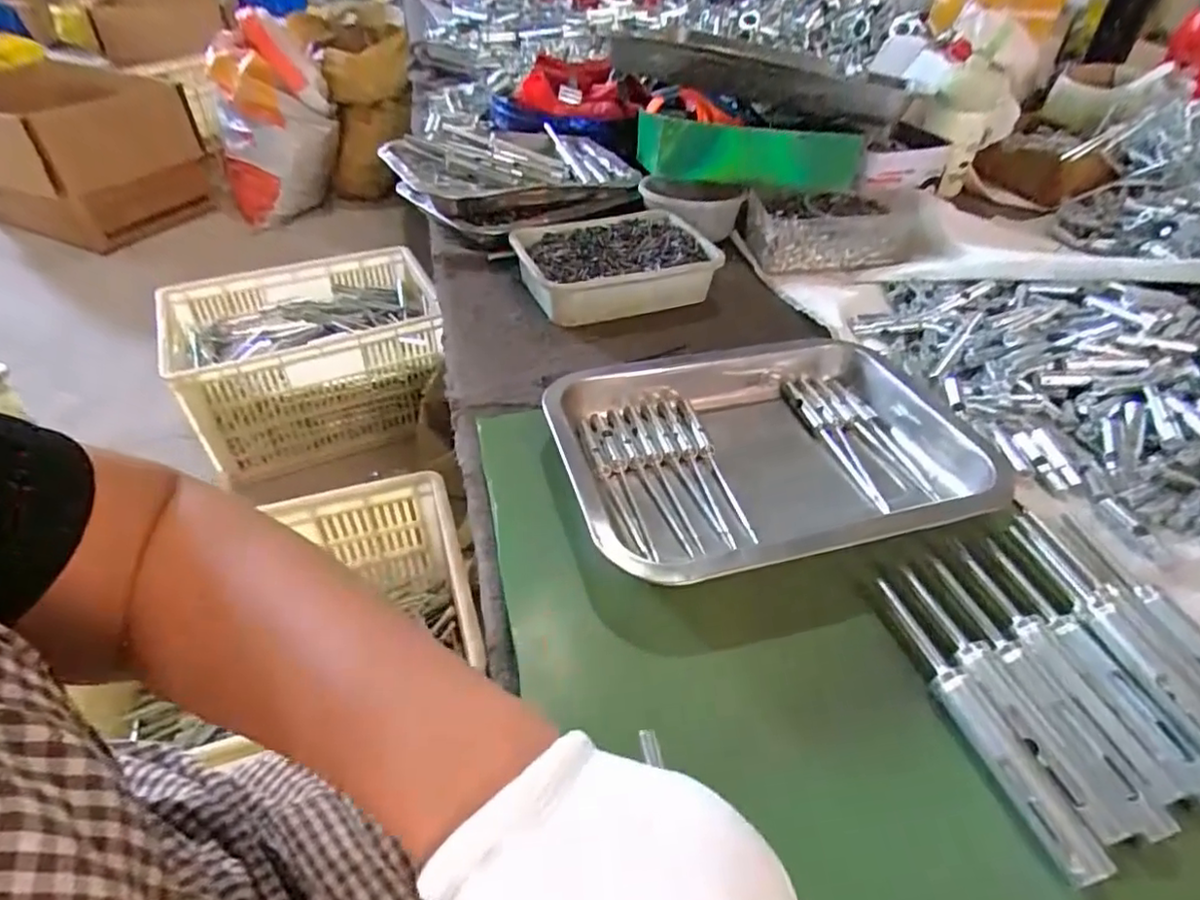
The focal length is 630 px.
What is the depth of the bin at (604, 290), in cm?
60.1
